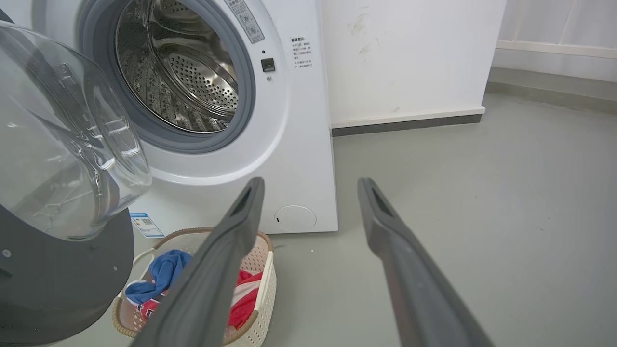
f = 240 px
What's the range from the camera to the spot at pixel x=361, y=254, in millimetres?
approx. 637 millimetres

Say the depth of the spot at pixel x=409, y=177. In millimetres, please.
approx. 844 millimetres

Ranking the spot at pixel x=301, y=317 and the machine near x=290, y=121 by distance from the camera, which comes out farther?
the spot at pixel x=301, y=317

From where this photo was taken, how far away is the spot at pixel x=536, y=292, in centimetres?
approx. 49.0 centimetres

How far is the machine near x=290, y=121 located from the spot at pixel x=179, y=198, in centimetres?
approx. 37.8 centimetres

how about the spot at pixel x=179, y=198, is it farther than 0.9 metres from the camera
no

